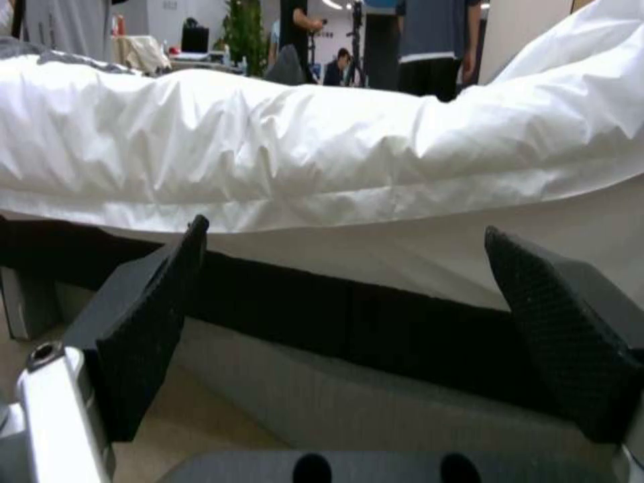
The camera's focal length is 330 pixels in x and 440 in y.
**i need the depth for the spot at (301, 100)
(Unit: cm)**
52.0

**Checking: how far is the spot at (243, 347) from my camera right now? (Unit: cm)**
67.0

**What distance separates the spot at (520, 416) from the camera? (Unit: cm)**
56.2

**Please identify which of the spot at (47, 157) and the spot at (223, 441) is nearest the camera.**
spot at (47, 157)

